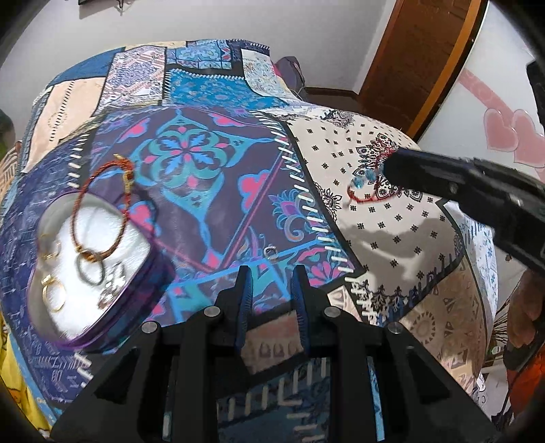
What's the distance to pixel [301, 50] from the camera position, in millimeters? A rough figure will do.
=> 1217
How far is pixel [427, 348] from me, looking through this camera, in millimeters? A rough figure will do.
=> 110
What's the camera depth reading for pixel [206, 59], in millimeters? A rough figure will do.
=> 437
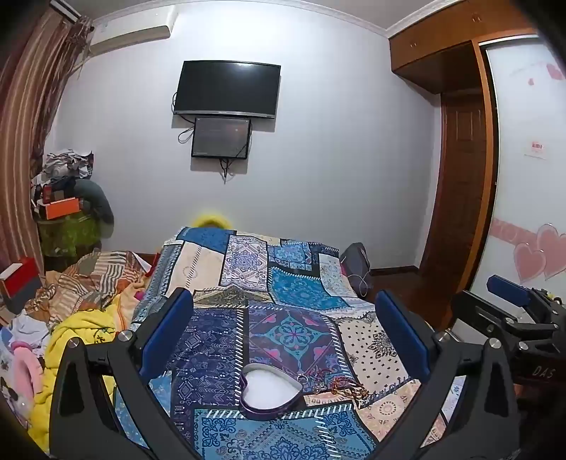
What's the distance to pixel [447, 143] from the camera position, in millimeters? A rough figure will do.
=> 1640
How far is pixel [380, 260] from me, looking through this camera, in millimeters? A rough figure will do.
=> 2015
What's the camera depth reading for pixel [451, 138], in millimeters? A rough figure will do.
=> 1569
